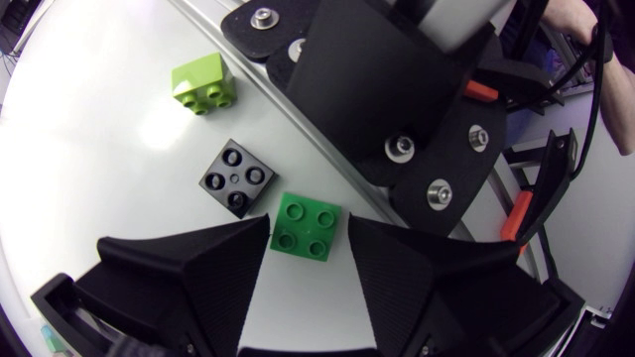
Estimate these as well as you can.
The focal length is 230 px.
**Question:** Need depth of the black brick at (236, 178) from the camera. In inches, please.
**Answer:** 4.5 in

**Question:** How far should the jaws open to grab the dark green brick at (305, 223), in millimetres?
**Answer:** 31 mm

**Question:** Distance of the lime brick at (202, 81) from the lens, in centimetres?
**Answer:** 10.7 cm

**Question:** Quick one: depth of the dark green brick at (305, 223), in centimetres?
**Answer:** 11.3 cm

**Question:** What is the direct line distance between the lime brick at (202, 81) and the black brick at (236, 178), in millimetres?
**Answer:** 56 mm

